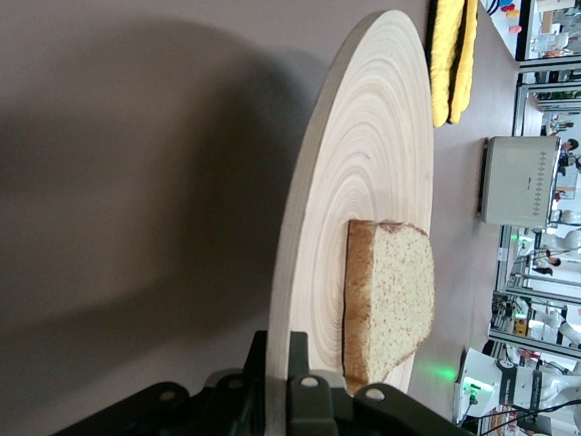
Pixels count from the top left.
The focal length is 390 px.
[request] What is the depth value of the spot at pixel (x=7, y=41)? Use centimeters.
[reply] 14.2 centimeters
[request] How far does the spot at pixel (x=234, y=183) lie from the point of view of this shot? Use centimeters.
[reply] 24.5 centimeters
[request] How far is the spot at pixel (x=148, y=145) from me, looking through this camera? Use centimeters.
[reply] 19.2 centimeters
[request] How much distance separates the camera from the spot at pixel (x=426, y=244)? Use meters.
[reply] 0.321 meters
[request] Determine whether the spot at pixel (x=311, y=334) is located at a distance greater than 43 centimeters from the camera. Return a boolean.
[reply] false
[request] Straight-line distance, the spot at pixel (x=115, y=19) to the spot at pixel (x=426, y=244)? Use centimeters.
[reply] 26.5 centimeters
